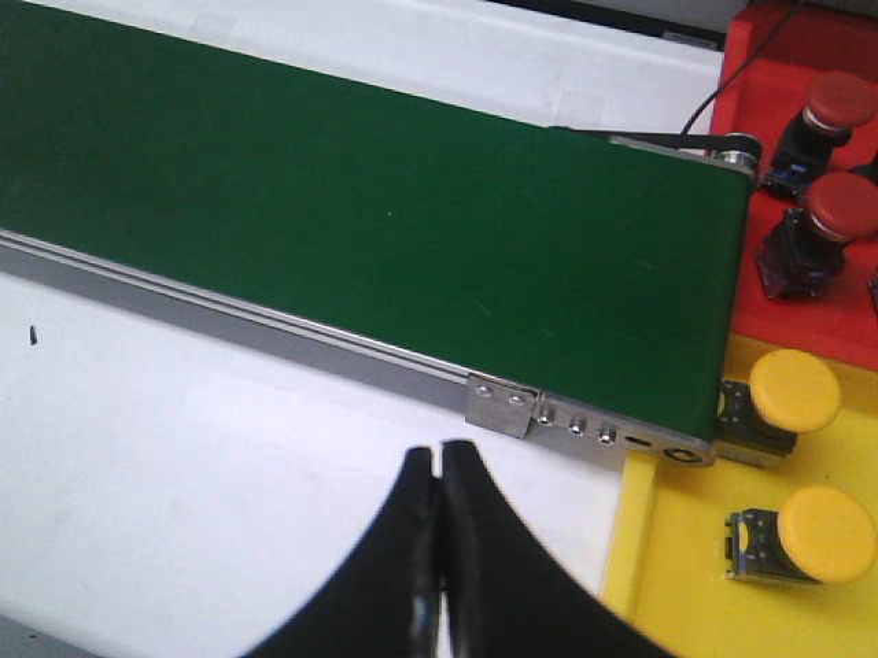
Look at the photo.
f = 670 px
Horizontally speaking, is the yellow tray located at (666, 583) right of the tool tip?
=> Yes
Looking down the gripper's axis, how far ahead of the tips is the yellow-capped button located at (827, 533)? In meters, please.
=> About 0.125 m, forward only.
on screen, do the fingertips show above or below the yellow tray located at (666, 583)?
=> In the photo, the fingertips are above the yellow tray located at (666, 583).
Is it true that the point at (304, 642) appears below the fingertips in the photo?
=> Yes.
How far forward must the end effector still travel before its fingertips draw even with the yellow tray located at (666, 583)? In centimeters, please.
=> Roughly 16.9 cm.
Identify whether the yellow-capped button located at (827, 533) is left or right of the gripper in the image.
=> Right, no doubt.
